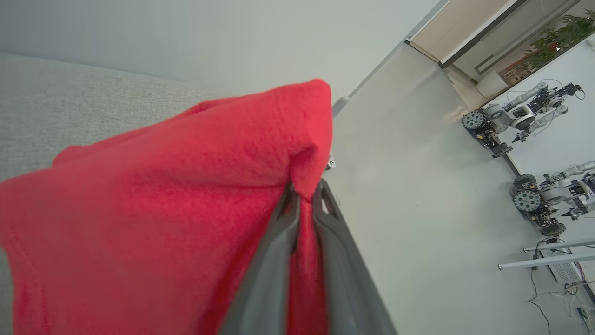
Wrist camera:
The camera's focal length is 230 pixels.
foreground pick, point (137,94) vs point (532,197): point (137,94)
point (149,108) distance from viewpoint: 10.4 inches
depth of point (75,70): 9.5 inches
farther target (point (111,103), point (182,97)): point (182,97)
